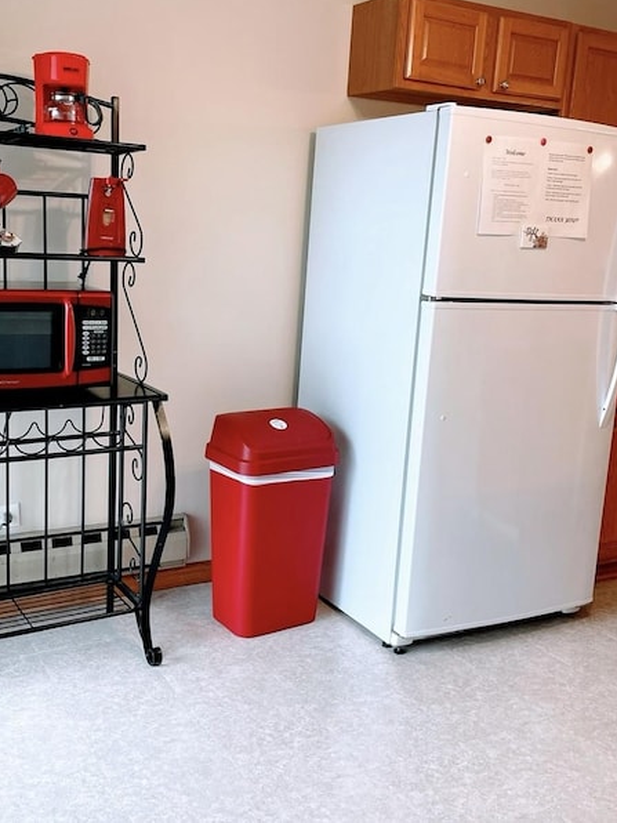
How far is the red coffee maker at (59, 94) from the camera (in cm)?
241.8
